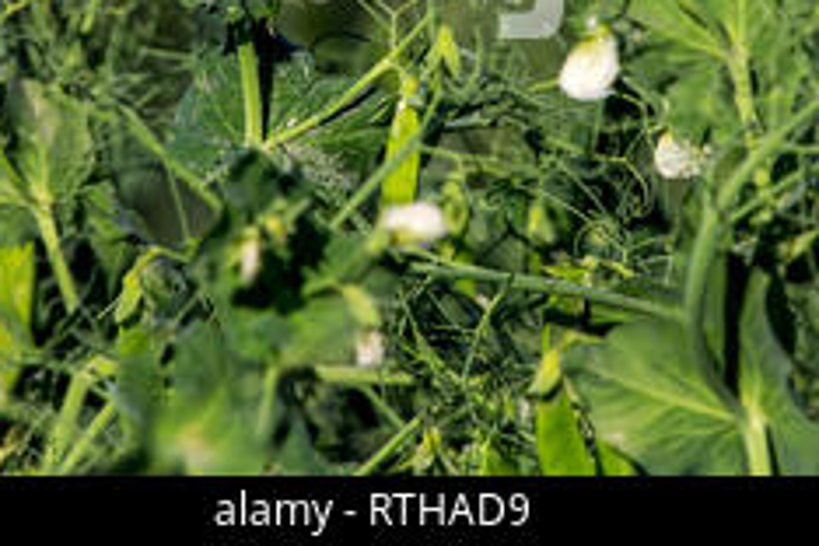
Find the distance between the plant stem near 250,29 and the camera. Use cm. Approx. 79.9 centimetres
What's the camera depth reading for the pea leaf near 656,400? Use cm. Approx. 74.5 centimetres
